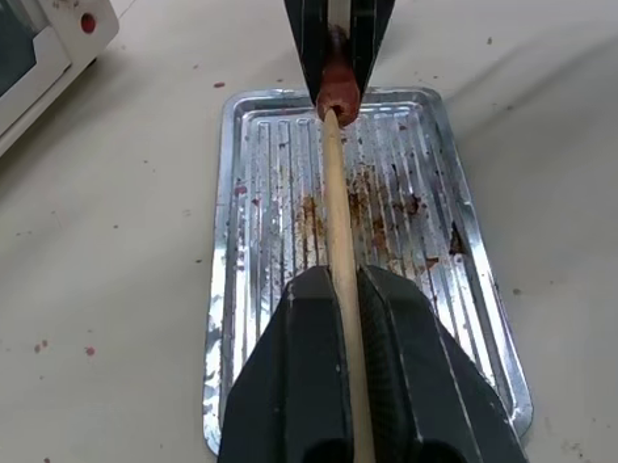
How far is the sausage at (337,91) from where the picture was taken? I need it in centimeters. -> 15.2 centimeters.
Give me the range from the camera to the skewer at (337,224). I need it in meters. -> 0.111 meters or so.
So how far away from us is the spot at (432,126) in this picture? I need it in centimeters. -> That's 32.6 centimeters.
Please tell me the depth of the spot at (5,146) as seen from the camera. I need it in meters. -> The depth is 0.320 meters.
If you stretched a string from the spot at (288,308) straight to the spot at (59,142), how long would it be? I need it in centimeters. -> Close to 32.9 centimeters.
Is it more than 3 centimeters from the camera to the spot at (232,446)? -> Yes.
